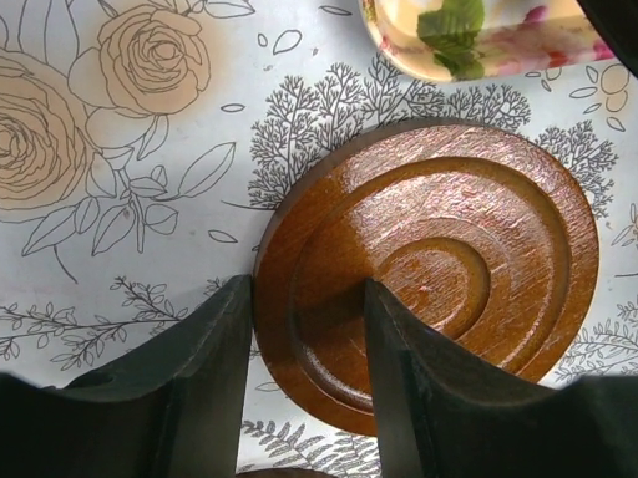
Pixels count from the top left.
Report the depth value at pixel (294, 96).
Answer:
~0.132 m
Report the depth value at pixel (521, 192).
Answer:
~0.142 m
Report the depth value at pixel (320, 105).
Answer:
~0.135 m
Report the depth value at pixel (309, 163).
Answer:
~0.141 m
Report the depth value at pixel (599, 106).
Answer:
~0.160 m
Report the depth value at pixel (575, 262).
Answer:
~0.153 m
